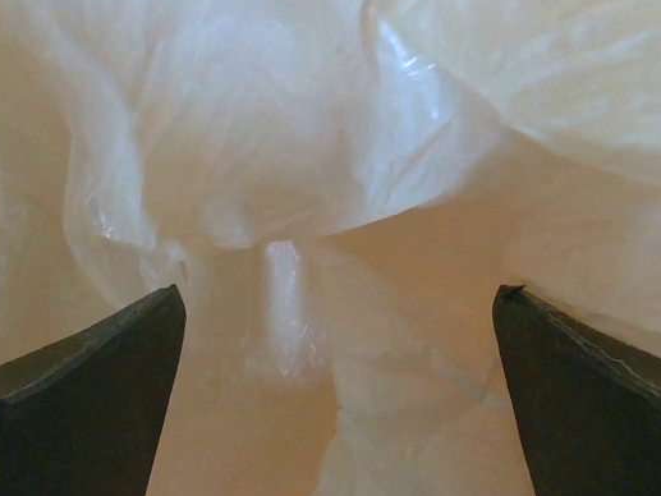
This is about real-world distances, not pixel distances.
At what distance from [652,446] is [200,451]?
0.428ft

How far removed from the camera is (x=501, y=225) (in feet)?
0.534

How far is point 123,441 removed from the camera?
0.359ft

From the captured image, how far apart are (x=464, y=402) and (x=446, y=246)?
1.78 inches

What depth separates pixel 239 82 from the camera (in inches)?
6.50

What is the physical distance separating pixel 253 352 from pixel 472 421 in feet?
0.221

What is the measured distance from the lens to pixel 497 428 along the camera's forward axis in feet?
0.505

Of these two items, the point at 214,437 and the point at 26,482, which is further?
the point at 214,437

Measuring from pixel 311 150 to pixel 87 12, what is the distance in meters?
0.085

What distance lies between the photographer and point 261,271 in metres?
0.170

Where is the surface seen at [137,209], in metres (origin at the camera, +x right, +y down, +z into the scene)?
(-0.060, -0.012, 0.174)

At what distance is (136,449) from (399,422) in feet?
0.251

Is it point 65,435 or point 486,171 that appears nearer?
point 65,435

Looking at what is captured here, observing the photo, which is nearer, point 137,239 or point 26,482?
point 26,482

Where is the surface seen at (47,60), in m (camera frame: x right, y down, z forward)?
(-0.090, -0.060, 0.176)

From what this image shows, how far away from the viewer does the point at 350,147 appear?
0.162m

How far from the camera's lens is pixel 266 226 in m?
0.168

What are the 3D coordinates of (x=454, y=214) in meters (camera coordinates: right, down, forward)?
(0.037, -0.010, 0.164)

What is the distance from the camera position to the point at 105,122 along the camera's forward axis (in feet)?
0.572

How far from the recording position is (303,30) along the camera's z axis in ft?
0.534

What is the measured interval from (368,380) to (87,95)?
125 mm
